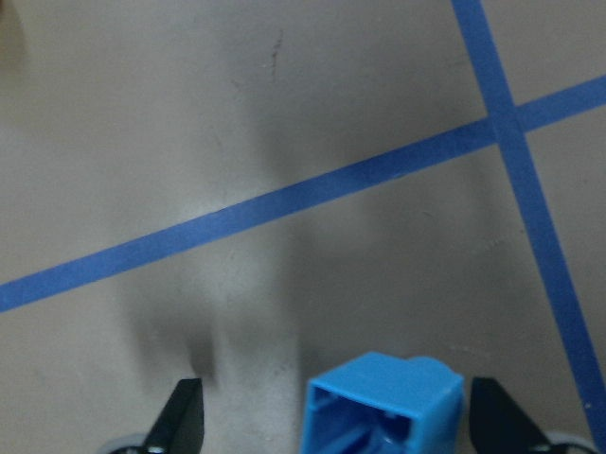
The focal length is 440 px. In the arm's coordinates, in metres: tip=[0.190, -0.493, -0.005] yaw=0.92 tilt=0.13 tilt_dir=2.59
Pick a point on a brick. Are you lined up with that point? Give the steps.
Brick: pixel (383, 402)
Going straight down, the gripper lands at: (339, 386)
Error right in the picture ≈ 0.012 m
Error up in the picture ≈ 0.004 m
Picture right, in the arm's axes = (cos(yaw), sin(yaw)) = (cos(0.92), sin(0.92)) = (0.606, 0.796)
Picture up, in the arm's axes = (-sin(yaw), cos(yaw)) = (-0.796, 0.606)
Move = error right × picture right + error up × picture up = 0.012 × (0.606, 0.796) + 0.004 × (-0.796, 0.606) = (0.004, 0.012) m
Target = tip + move = (0.190, -0.493) + (0.004, 0.012) = (0.194, -0.481) m
Length of the move = √(0.004² + 0.012²) = 0.013 m
Lined up (within 0.02 m)? 0.013 < 0.02, so yes
